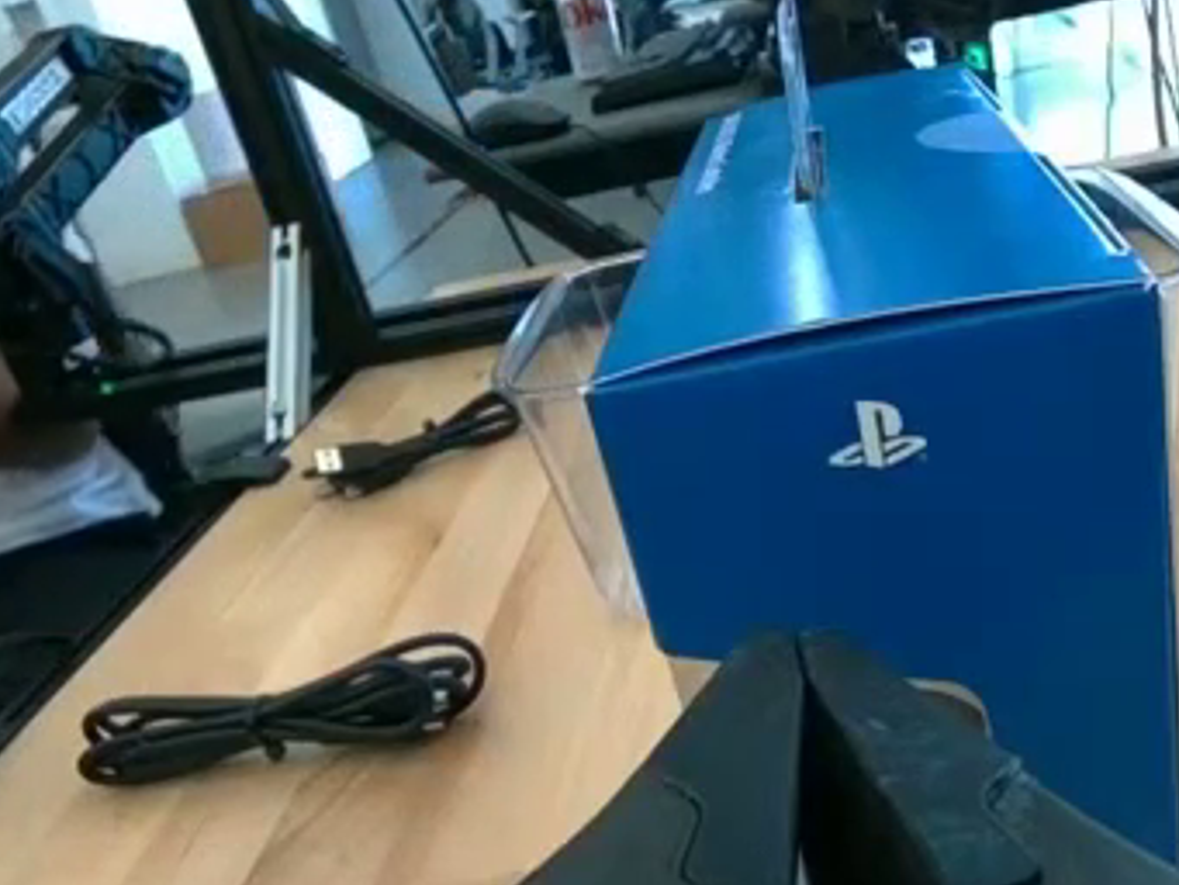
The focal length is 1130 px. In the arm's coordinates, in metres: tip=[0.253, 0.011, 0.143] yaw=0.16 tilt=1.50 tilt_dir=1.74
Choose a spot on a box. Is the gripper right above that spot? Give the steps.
Box: pixel (879, 399)
Going straight down, the gripper lands: below the image
Gap right in the image ~ 0.013 m
Gap up in the image ~ 0.024 m
Image right, in the arm's axes = (cos(yaw), sin(yaw)) = (cos(0.16), sin(0.16)) = (0.987, 0.159)
Image up, in the arm's axes = (-sin(yaw), cos(yaw)) = (-0.159, 0.987)
Move = gap right * image right + gap up * image up = 0.013 * (0.987, 0.159) + 0.024 * (-0.159, 0.987) = (0.009, 0.026) m
Target = tip + move = (0.253, 0.011) + (0.009, 0.026) = (0.262, 0.037) m
Distance to move = sqrt(0.009**2 + 0.026**2) = 0.028 m
Lined up (within 0.02 m)? 0.028 >= 0.02, so no
